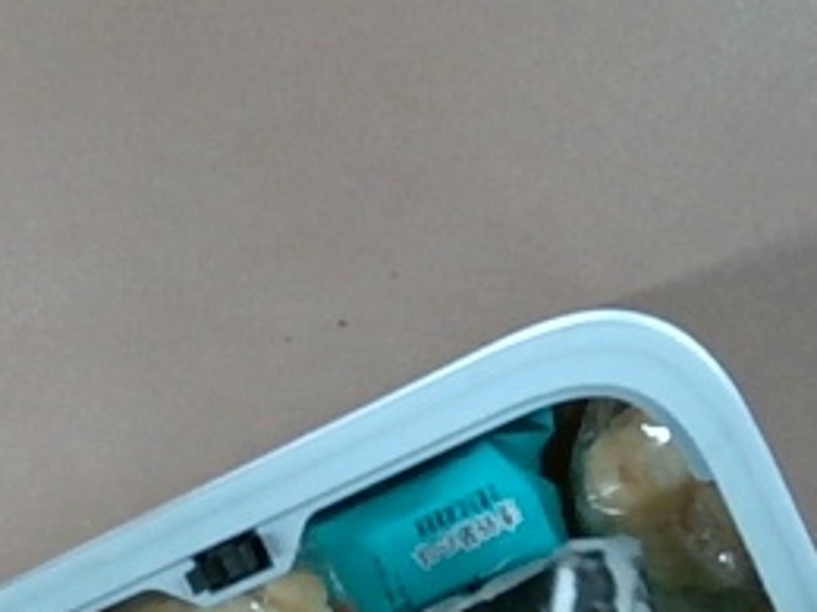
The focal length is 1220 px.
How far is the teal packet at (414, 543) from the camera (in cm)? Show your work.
Real size ≈ 4.1 cm
Edges: (327, 584), (549, 481)
Apparent size = √((549 − 327)² + (584 − 481)²) = 245 px
Distance from the camera = focal length × real size ÷ apparent size = 1220 × 4.1 ÷ 245 = 20.4 cm
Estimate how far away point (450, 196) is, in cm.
27.6
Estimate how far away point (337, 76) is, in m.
0.277
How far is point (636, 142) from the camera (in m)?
0.266
